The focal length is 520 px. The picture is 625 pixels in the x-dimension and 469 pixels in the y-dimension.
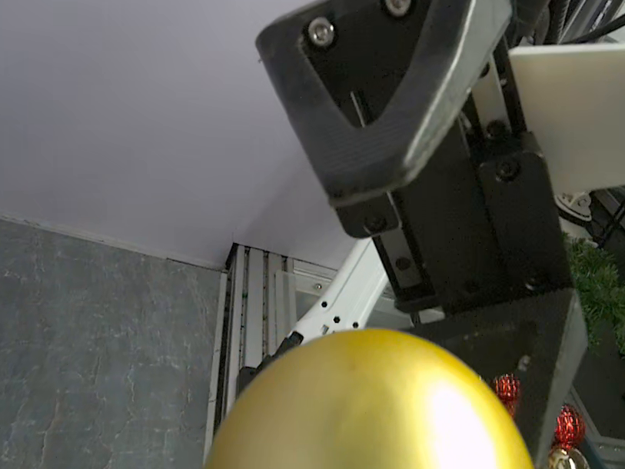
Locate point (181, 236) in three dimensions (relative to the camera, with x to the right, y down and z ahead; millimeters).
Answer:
(-185, 1, 768)

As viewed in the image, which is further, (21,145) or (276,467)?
(21,145)

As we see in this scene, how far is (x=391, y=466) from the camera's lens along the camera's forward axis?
0.077 m

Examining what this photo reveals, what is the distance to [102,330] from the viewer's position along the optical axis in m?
0.601

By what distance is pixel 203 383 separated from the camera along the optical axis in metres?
0.598

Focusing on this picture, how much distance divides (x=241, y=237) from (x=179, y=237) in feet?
0.295

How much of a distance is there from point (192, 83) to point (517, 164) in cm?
56.5

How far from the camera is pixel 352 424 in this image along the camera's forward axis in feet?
0.263

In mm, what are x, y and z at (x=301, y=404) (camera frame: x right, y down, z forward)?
(-1, 25, 84)

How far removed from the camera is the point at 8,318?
571 mm

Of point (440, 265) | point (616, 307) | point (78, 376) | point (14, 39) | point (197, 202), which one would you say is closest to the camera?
point (440, 265)

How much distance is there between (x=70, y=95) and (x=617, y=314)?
34.60 inches

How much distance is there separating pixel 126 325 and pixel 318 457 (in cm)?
58.5

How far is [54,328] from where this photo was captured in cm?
58.1

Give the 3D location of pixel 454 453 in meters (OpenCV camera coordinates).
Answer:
(0.022, 0.031, 0.079)

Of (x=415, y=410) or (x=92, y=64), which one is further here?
(x=92, y=64)

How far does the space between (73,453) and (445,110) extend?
507 millimetres

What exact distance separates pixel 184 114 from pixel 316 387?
0.621 m

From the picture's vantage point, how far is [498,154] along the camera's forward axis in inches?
5.38

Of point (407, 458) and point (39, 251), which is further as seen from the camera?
point (39, 251)

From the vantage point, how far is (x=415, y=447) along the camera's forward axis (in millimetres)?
78

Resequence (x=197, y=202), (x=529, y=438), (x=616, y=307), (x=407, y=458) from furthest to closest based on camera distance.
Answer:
(x=616, y=307)
(x=197, y=202)
(x=529, y=438)
(x=407, y=458)

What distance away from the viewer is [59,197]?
69.5 cm
